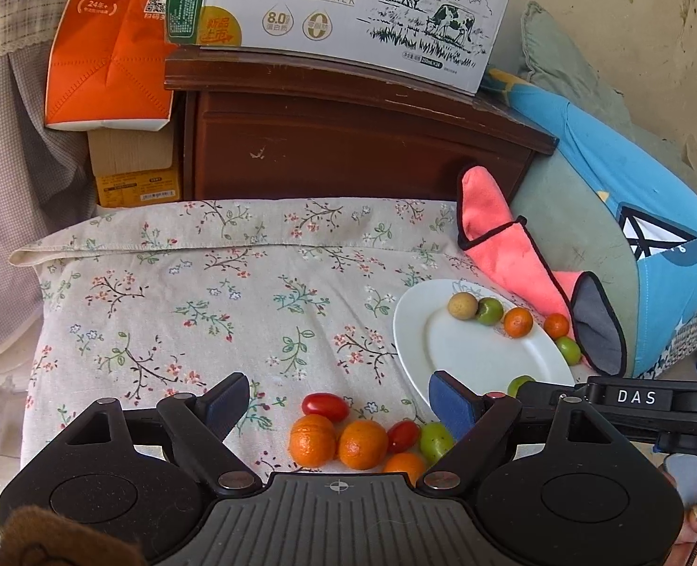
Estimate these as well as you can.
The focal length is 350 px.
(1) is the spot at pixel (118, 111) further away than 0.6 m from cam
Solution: No.
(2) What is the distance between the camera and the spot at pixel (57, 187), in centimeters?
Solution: Around 34.2 cm.
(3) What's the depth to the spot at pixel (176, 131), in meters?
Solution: Around 0.377 m.
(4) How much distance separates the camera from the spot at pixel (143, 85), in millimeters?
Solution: Around 302 mm.
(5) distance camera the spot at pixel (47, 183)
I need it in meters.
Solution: Around 0.322 m.
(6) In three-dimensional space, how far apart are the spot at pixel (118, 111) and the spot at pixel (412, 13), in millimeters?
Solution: Around 348 mm.
